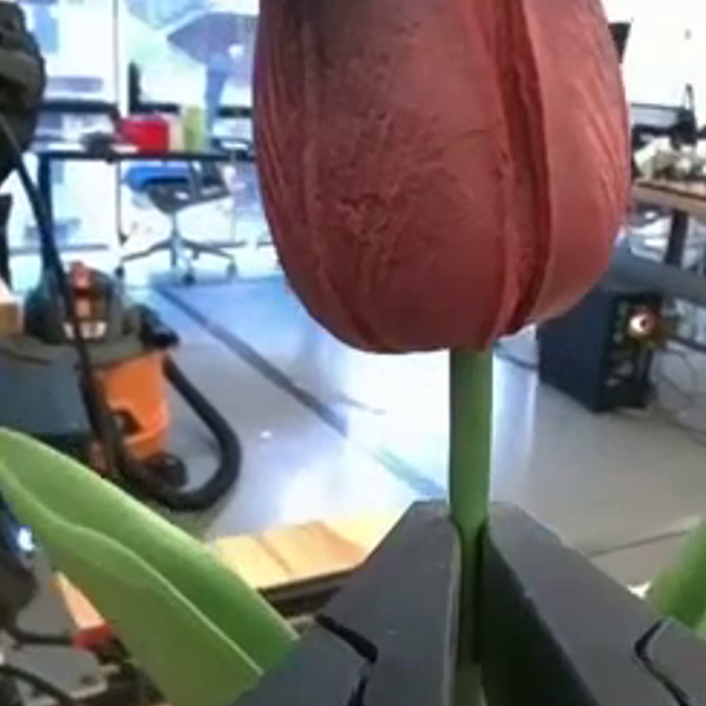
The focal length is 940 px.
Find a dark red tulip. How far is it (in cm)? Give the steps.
Pixel: (445, 113)
Opposite edges: (255, 116), (629, 116)
Apparent size = 629 - 255 = 374 px
Actual size ≈ 3.9 cm
Distance from the camera = focal length · actual size / apparent size = 940 · 3.9 / 374 = 9.8 cm
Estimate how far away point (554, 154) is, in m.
0.090
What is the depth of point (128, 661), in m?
0.600
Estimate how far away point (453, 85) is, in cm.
8.9
